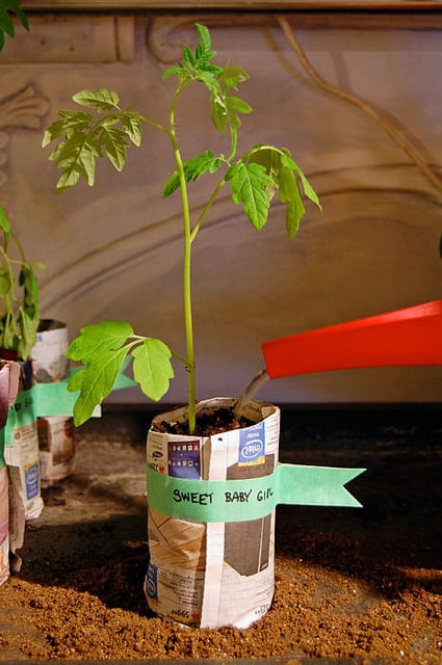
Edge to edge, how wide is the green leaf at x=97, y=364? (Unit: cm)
3.2
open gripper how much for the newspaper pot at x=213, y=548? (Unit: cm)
7.3
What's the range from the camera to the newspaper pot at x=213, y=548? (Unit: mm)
636
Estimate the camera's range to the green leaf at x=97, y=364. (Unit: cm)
61.5
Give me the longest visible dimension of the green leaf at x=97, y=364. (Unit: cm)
6.1
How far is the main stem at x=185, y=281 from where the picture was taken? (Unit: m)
0.652
